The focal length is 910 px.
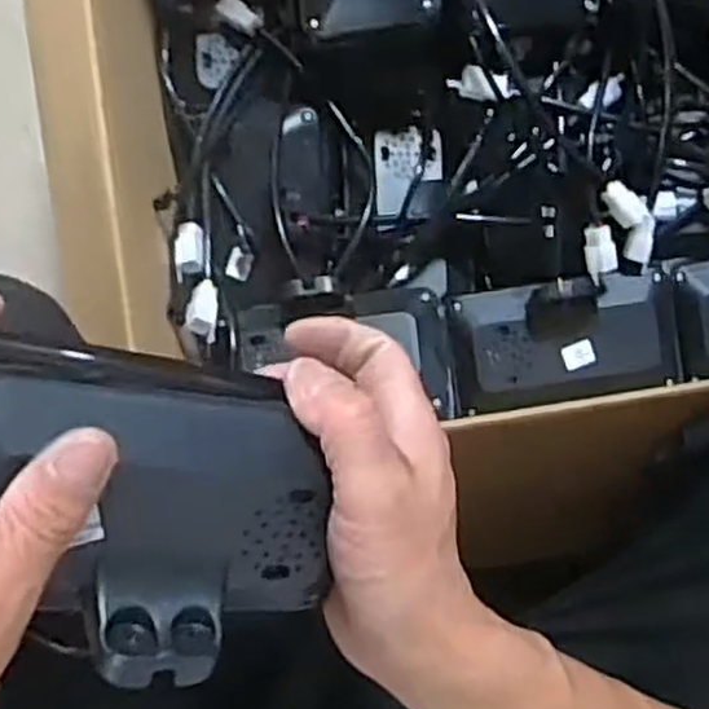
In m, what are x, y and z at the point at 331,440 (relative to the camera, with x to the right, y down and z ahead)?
(-0.008, 0.032, 0.337)

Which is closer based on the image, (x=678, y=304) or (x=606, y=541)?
(x=606, y=541)

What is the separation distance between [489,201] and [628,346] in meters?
0.141

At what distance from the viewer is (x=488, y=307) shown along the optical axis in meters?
0.625

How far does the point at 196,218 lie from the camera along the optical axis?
0.630 m

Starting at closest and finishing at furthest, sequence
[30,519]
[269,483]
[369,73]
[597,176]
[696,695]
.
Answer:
[30,519], [269,483], [696,695], [597,176], [369,73]

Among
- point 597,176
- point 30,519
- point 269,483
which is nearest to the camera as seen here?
point 30,519

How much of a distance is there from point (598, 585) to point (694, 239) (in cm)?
28.6

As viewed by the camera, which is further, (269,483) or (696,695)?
(696,695)

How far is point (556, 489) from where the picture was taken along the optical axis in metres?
0.590

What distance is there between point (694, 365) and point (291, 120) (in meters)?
0.335

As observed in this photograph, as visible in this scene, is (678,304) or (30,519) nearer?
(30,519)

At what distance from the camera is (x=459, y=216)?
65.3 centimetres

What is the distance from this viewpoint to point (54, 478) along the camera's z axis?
29.3cm

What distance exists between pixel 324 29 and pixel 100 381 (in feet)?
1.221

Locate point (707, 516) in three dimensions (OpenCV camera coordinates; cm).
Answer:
(21.1, 9.7, 52.0)

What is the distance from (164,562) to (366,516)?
75 mm

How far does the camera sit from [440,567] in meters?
0.345

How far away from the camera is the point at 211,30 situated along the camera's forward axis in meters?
0.690

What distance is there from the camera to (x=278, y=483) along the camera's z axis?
342 millimetres

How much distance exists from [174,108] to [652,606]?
0.471 m

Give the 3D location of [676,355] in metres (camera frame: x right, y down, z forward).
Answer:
(0.230, 0.000, 0.631)

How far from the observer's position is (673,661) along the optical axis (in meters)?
0.536
